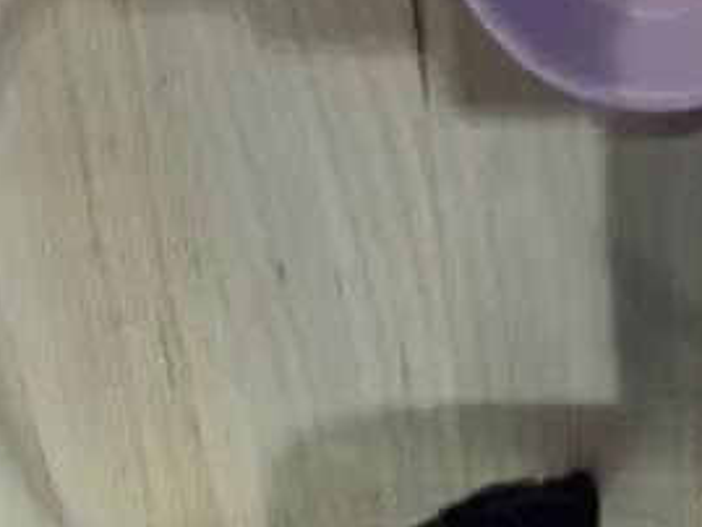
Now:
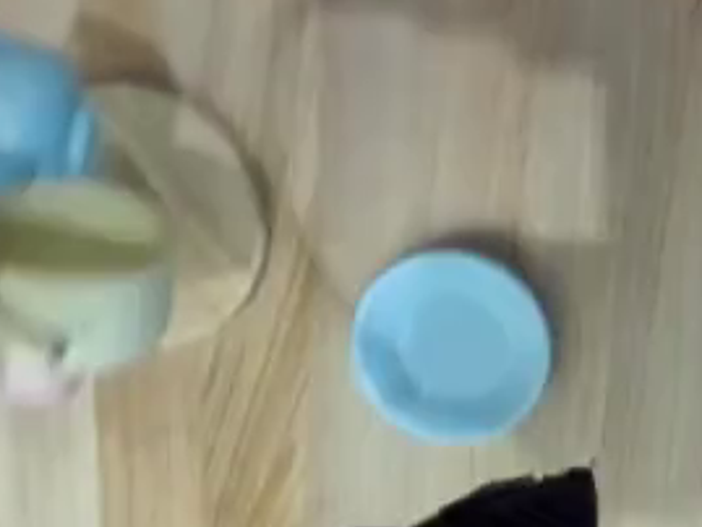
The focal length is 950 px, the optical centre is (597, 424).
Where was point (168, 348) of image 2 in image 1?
out of view
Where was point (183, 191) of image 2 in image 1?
out of view
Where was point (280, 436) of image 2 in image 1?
out of view
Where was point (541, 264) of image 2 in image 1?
out of view
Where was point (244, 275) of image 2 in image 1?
out of view
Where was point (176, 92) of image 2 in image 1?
out of view
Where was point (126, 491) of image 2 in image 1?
out of view
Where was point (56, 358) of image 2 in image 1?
out of view
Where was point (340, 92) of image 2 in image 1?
out of view
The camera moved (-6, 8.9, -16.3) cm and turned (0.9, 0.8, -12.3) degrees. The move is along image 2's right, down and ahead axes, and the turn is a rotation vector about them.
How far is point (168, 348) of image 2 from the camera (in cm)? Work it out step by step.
Same point in image 1: out of view, so can't triangulate
Depth ≈ 39.2 cm
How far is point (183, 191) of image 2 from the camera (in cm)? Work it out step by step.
Same point in image 1: out of view, so can't triangulate
Depth ≈ 36.5 cm
